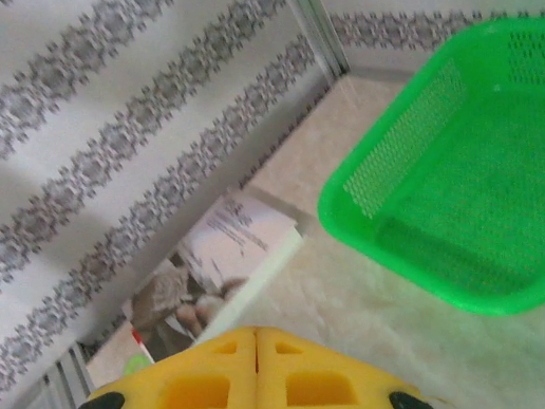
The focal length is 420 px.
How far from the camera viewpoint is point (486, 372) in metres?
0.411

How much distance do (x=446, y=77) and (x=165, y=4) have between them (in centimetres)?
42.8

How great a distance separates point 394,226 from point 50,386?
619 mm

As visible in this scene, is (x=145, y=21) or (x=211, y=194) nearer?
(x=145, y=21)

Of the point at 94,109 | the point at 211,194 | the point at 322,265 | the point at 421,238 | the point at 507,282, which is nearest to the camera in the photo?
the point at 507,282

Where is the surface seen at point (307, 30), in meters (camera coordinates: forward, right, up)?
(0.794, 0.068, 0.336)

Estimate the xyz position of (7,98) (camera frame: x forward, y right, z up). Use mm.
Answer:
(539, -360, 143)

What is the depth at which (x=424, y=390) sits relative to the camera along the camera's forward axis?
42.6cm

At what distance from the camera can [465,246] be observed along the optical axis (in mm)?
489

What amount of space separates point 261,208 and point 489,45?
386 millimetres

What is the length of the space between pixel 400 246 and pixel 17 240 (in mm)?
553

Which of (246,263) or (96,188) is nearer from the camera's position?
(246,263)

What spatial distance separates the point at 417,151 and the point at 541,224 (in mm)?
176

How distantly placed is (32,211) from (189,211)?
268 mm

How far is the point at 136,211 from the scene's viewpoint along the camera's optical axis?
71.5 cm

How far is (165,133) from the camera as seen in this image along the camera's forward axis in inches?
27.50

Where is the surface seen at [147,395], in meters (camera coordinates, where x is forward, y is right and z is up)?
(0.063, -0.019, -0.029)

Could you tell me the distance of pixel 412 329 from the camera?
0.467 meters

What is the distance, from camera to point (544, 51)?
52.4cm

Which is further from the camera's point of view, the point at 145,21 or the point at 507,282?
the point at 145,21

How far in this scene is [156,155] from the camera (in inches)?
27.67

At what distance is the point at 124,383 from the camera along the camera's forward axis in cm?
6.6

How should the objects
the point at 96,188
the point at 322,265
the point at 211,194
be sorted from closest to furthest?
the point at 322,265 < the point at 96,188 < the point at 211,194
